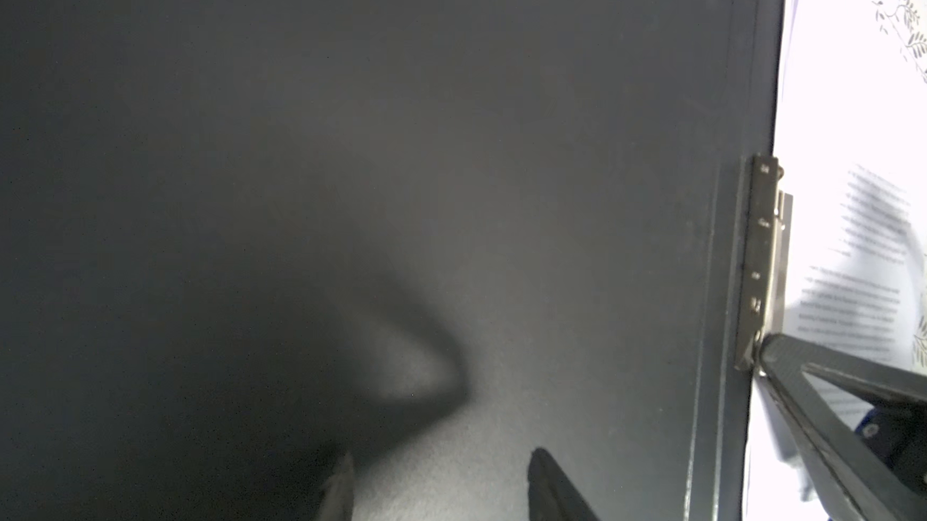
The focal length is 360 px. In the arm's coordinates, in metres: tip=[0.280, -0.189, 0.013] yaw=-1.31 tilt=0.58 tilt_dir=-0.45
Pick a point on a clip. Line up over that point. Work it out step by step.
Clip: pixel (759, 255)
Where the gripper would land: (428, 464)
Gap right in the picture: about 0.160 m
Gap up in the picture: about 0.052 m
Picture right, in the arm's axes = (cos(yaw), sin(yaw)) = (cos(-1.31), sin(-1.31)) = (0.258, -0.966)
Picture up, in the arm's axes = (-sin(yaw), cos(yaw)) = (0.966, 0.258)
Move = gap right * picture right + gap up * picture up = 0.160 * (0.258, -0.966) + 0.052 * (0.966, 0.258) = (0.092, -0.141) m
Target = tip + move = (0.280, -0.189) + (0.092, -0.141) = (0.372, -0.330) m
Length of the move = sqrt(0.092^2 + (-0.141)^2) = 0.168 m
Lined up already (within 0.02 m)? 0.168 >= 0.02, so no
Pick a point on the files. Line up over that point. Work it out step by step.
Files: pixel (856, 301)
Where the gripper would land: (428, 464)
Gap right in the picture: about 0.265 m
Gap up in the picture: about 0.027 m
Picture right, in the arm's axes = (cos(yaw), sin(yaw)) = (cos(-1.31), sin(-1.31)) = (0.258, -0.966)
Picture up, in the arm's axes = (-sin(yaw), cos(yaw)) = (0.966, 0.258)
Move = gap right * picture right + gap up * picture up = 0.265 * (0.258, -0.966) + 0.027 * (0.966, 0.258) = (0.094, -0.249) m
Target = tip + move = (0.280, -0.189) + (0.094, -0.249) = (0.374, -0.438) m
Length of the move = sqrt(0.094^2 + (-0.249)^2) = 0.266 m
Lined up already (within 0.02 m)? 0.266 >= 0.02, so no
